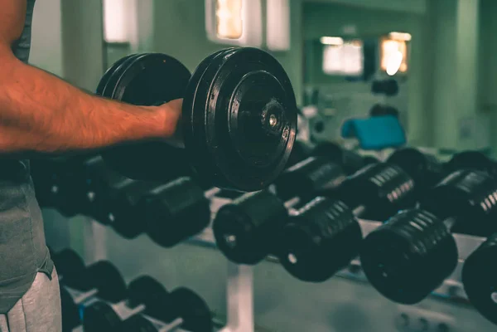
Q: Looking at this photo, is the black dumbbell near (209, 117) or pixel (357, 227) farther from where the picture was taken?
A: Pixel (357, 227)
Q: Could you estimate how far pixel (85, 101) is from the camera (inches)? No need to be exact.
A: Approx. 45 in
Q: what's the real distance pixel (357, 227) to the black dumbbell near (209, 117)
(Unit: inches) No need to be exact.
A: Approx. 24 in
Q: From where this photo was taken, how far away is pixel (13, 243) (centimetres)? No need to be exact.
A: Approx. 121 cm
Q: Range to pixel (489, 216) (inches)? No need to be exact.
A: Approx. 68 in
